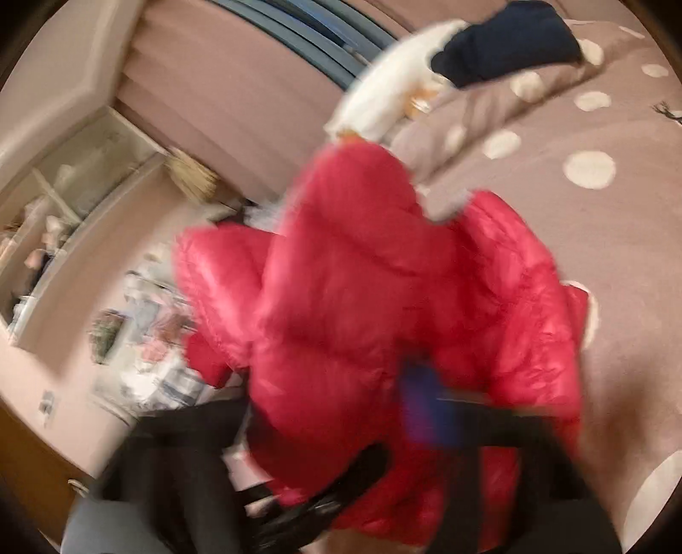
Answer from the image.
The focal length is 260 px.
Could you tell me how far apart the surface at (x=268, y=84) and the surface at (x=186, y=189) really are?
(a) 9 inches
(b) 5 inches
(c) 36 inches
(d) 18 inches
c
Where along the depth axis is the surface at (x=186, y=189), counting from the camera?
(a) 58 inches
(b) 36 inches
a
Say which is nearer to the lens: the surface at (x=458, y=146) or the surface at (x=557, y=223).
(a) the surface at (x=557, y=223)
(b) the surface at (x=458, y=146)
a
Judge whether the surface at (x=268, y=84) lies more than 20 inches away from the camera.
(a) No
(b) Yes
b
